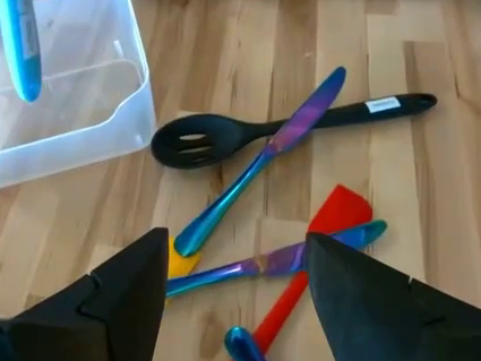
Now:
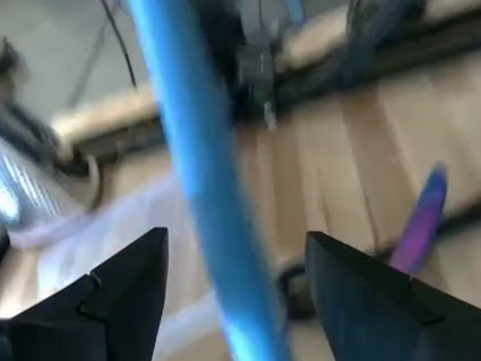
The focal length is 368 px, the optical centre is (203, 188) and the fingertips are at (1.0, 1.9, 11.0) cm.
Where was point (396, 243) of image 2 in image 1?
[284, 123]
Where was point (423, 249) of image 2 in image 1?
[305, 133]
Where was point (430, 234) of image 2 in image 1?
[312, 122]
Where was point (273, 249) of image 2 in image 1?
[176, 103]
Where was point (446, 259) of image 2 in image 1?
[318, 146]
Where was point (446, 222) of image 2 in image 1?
[328, 117]
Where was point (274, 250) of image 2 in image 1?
[177, 105]
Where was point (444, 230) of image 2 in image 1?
[323, 126]
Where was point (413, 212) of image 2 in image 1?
[306, 101]
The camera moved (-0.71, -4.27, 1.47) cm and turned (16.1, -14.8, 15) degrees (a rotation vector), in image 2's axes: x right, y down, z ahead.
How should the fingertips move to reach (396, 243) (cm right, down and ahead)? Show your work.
Same point in image 1: (284, 123)
Lens distortion: small
Without the rotation = (284, 123) rotated by (-16.1, 14.8, -15) degrees = (381, 192)
Shift in y = 192 − 243 = -51 px
Pixels from centre = 192 − 188 = 4 px
Depth = (focal length × move down − pixels from centre × move ahead) / shift = (368 × (-4.27) − 4 × 1.47) / (-51) = (-1571.36 − 5.88) / (-51) = -1577.24 / (-51) = 30.9 cm
Right of the camera ≈ 16.4 cm
Down from the camera ≈ 4.7 cm
Offset = (right, down, depth) − fingertips = (16.4, 4.7, 30.9) − (1.0, 1.9, 11.0) = (15.4, 2.8, 19.9) cm
Would closing now pinch that exact spot? no
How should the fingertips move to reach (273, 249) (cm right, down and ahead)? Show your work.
Same point in image 1: (176, 103)
Lens distortion: small
Without the rotation = (176, 103) rotated by (-16.1, 14.8, -15) degrees = (263, 204)
Shift in y = 204 − 249 = -45 px
Pixels from centre = 204 − 188 = 16 px
Depth = (focal length × move down − pixels from centre × move ahead) / shift = (368 × (-4.27) − 16 × 1.47) / (-45) = (-1571.36 − 23.52) / (-45) = -1594.88 / (-45) = 35.4 cm
Right of the camera = (x − centre x) × depth / focal length = (273 − 203) × 35.4 / 368 = 6.7 cm
Down from the camera = (y − centre y) × depth / focal length = (249 − 188) × 35.4 / 368 = 5.9 cm
Offset = (right, down, depth) − fingertips = (6.7, 5.9, 35.4) − (1.0, 1.9, 11.0) = (5.7, 4.0, 24.4) cm
Would closing now pinch that exact spot? no
